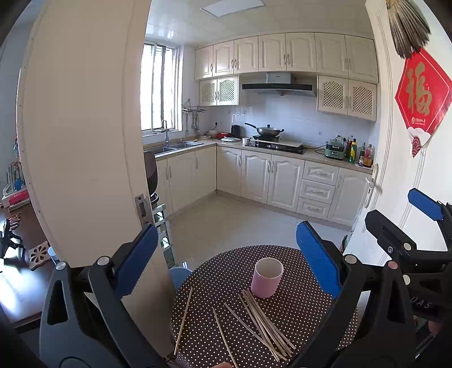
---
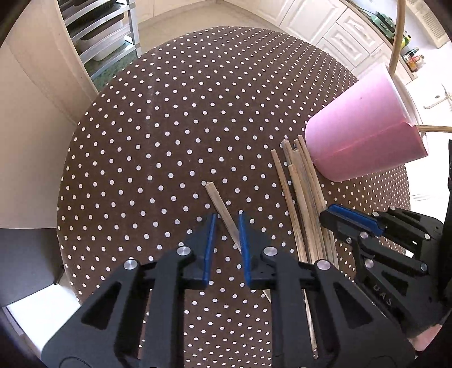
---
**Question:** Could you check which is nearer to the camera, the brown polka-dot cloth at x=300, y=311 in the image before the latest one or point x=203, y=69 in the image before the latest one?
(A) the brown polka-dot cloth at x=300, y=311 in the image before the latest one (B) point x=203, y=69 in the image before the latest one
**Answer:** (A)

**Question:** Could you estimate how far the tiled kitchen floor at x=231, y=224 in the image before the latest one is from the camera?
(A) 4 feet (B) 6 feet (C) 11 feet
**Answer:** (B)

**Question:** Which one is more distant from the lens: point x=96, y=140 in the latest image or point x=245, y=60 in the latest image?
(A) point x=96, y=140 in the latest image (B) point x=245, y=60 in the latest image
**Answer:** (B)

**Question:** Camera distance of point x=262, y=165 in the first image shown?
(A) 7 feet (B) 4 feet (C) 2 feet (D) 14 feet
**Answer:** (A)

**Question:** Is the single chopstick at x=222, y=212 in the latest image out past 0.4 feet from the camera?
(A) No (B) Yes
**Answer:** (B)

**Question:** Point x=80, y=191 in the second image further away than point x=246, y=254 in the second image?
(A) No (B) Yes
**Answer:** (B)

